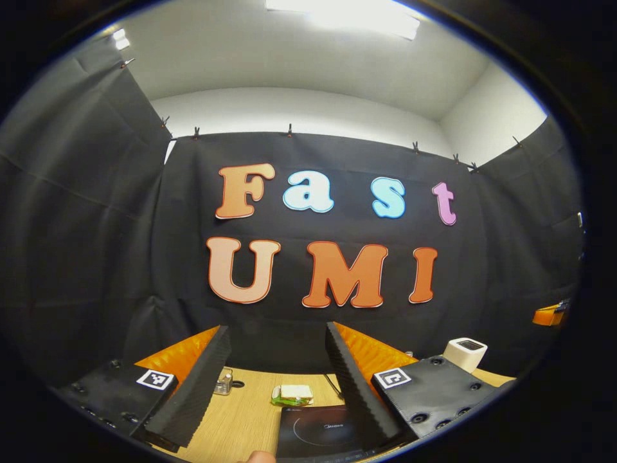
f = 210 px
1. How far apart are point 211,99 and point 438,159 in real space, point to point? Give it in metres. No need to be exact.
1.88
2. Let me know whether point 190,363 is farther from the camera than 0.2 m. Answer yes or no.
No.
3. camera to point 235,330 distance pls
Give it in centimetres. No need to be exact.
72
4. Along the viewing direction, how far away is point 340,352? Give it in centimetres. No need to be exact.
10
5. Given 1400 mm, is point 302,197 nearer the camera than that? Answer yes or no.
Yes.
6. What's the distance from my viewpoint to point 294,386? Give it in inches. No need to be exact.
21
